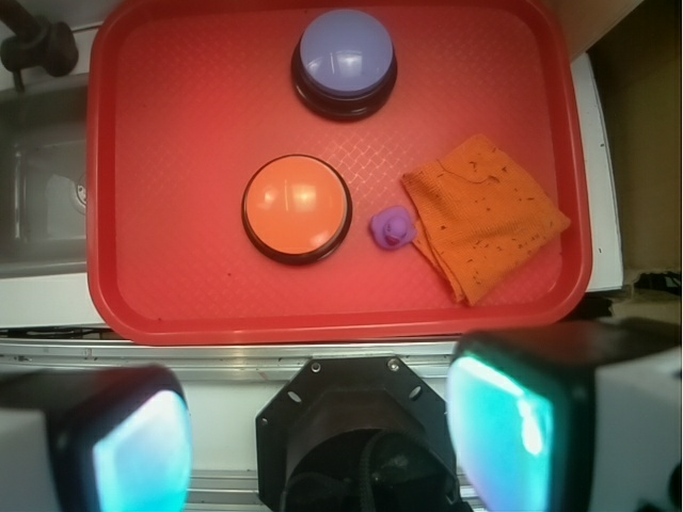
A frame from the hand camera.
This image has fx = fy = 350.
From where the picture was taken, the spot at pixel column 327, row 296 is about 286 mm away.
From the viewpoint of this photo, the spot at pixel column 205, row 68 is 294 mm away.
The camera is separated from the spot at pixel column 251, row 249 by 287 mm.
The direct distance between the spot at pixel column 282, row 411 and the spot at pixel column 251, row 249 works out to 127 mm.
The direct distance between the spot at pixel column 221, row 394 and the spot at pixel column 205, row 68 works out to 273 mm.
